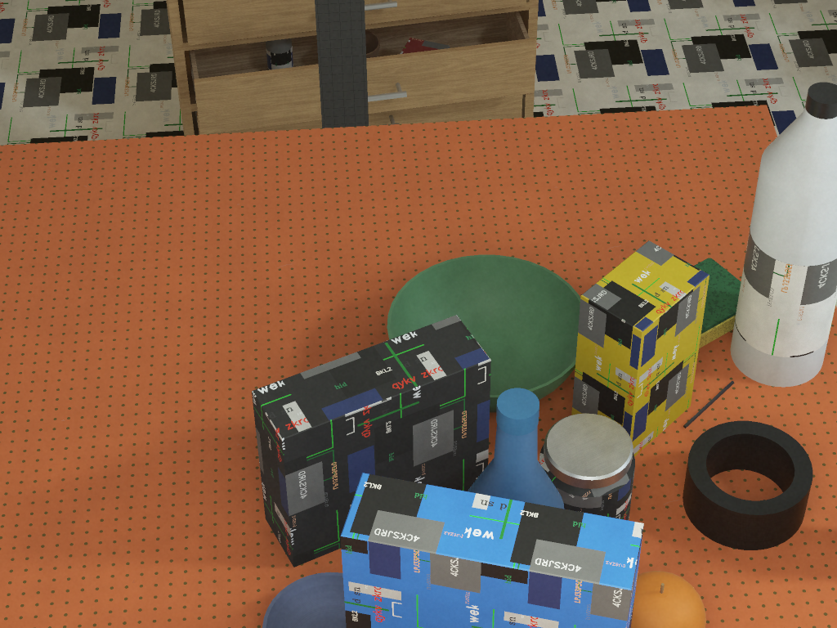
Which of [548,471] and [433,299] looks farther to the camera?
[433,299]

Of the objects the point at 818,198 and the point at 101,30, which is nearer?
the point at 818,198

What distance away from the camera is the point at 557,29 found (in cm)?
362.6

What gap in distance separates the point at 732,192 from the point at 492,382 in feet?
1.245

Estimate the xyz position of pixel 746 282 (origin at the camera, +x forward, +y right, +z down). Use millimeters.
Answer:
(1619, 299, -29)

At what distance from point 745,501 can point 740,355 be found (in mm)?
207

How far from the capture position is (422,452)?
150.3 cm

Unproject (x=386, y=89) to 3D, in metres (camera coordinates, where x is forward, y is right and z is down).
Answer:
(3.155, -0.057, -0.398)

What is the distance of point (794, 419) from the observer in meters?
1.639

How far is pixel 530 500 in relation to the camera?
4.231 feet

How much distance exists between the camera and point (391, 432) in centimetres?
146.6

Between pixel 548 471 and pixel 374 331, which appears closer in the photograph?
pixel 548 471

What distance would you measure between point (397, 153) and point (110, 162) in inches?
12.16

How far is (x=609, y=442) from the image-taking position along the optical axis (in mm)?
1487

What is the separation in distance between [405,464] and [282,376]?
0.226 meters

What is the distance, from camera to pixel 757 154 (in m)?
1.913

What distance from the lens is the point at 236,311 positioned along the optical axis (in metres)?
1.747

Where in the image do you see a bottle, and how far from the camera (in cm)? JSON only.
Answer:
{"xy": [791, 251], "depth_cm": 155.1}
